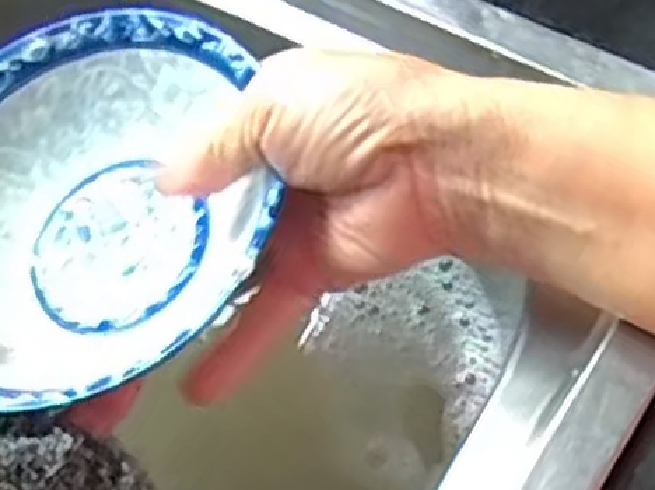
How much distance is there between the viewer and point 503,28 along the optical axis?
369 mm

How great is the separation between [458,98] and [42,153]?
0.175m

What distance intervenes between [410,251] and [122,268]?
0.113m

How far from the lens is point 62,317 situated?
363 millimetres

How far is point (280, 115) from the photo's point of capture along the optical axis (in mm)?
301

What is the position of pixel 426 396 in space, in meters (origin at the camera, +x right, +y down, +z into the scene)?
(0.039, 0.059, 0.400)

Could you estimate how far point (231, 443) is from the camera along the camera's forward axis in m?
0.404

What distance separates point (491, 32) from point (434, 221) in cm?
10.1

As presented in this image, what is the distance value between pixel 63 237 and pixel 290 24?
12.1 cm

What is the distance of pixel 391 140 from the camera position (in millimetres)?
293

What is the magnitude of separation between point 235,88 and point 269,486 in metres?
0.156

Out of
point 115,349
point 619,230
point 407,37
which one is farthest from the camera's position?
point 407,37

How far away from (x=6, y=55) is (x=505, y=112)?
19.7 centimetres

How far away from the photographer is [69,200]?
0.386 metres

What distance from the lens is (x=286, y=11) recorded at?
0.409 meters

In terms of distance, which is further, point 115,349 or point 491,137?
point 115,349

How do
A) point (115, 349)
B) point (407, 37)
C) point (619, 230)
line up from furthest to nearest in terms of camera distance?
1. point (407, 37)
2. point (115, 349)
3. point (619, 230)

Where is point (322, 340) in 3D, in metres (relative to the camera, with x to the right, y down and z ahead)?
(-0.002, 0.039, 0.415)

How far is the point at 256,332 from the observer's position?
13.82 inches

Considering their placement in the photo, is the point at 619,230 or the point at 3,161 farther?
the point at 3,161

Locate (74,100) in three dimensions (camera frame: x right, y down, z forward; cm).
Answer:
(-9.4, -5.4, 38.8)

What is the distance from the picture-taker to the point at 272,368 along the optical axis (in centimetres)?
40.8

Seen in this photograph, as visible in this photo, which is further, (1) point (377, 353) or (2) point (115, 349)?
(1) point (377, 353)
